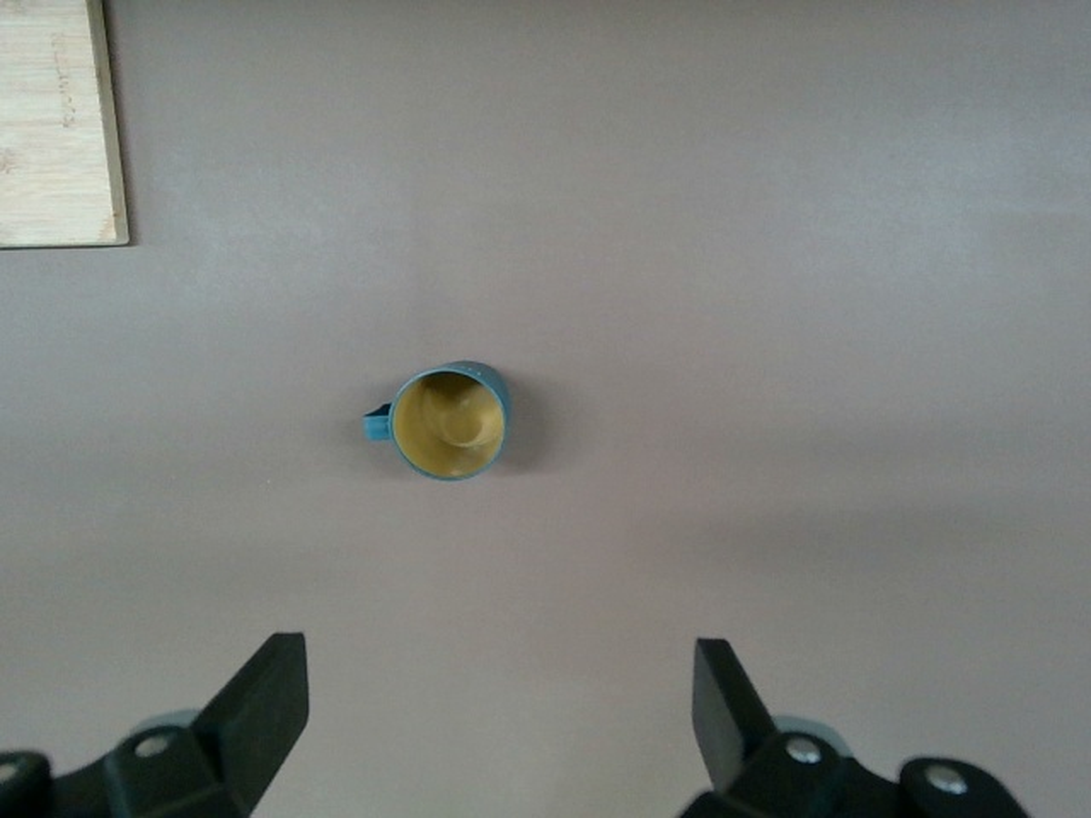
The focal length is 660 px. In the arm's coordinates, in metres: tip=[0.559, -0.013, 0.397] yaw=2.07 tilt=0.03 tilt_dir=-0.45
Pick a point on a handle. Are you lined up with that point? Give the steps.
Handle: pixel (377, 421)
Going straight down, the gripper lands at: (544, 419)
Gap right in the image ≈ -0.120 m
Gap up in the image ≈ 0.011 m
Image right, in the arm's axes = (cos(yaw), sin(yaw)) = (cos(2.07), sin(2.07)) = (-0.479, 0.878)
Image up, in the arm's axes = (-sin(yaw), cos(yaw)) = (-0.878, -0.479)
Move = gap right · image right + gap up · image up = -0.120 · (-0.479, 0.878) + 0.011 · (-0.878, -0.479) = (0.048, -0.111) m
Target = tip + move = (0.559, -0.013) + (0.048, -0.111) = (0.607, -0.124) m
Length of the move = √(0.048² + (-0.111)²) = 0.121 m
Lined up (within 0.02 m)? 0.121 ≥ 0.02, so no
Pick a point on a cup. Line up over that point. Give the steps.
Cup: pixel (445, 421)
Going straight down, the gripper lands at: (544, 419)
Gap right in the image ≈ -0.083 m
Gap up in the image ≈ 0.000 m
Image right, in the arm's axes = (cos(yaw), sin(yaw)) = (cos(2.07), sin(2.07)) = (-0.479, 0.878)
Image up, in the arm's axes = (-sin(yaw), cos(yaw)) = (-0.878, -0.479)
Move = gap right · image right + gap up · image up = -0.083 · (-0.479, 0.878) + 0.000 · (-0.878, -0.479) = (0.040, -0.073) m
Target = tip + move = (0.559, -0.013) + (0.040, -0.073) = (0.599, -0.086) m
Length of the move = √(0.040² + (-0.073)²) = 0.083 m
Lined up to begin with (within 0.02 m)? 0.083 ≥ 0.02, so no
